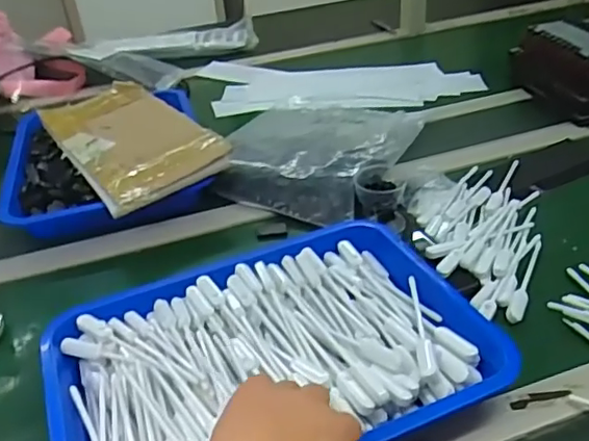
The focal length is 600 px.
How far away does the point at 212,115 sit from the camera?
106.3 centimetres

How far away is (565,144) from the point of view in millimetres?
873

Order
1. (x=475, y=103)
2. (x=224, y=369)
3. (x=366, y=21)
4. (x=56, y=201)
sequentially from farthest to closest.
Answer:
(x=366, y=21) → (x=475, y=103) → (x=56, y=201) → (x=224, y=369)

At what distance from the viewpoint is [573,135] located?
0.893 metres

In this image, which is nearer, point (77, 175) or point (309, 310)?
point (309, 310)

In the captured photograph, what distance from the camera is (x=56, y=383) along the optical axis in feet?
1.633

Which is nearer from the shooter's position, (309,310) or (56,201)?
(309,310)

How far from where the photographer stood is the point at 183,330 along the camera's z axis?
560 millimetres

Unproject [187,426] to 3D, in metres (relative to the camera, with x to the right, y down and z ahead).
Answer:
(-0.080, 0.156, 0.452)

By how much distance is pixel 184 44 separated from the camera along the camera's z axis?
4.282 feet

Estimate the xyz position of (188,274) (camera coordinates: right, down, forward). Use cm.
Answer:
(-11.0, 5.6, 62.5)

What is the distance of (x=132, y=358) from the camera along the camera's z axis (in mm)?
536

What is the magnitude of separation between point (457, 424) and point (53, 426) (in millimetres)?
319

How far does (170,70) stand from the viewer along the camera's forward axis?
1.203 meters

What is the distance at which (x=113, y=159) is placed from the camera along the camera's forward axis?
2.572 ft

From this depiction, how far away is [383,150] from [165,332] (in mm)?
431

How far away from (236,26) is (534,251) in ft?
3.024

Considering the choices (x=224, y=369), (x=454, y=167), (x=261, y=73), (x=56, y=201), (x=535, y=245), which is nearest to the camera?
(x=224, y=369)

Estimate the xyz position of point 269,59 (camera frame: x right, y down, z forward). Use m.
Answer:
(-0.056, -0.351, 1.309)

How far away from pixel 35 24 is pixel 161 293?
1765 millimetres

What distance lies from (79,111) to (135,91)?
89 mm

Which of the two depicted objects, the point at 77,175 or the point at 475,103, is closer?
the point at 77,175

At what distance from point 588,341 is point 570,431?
0.100m
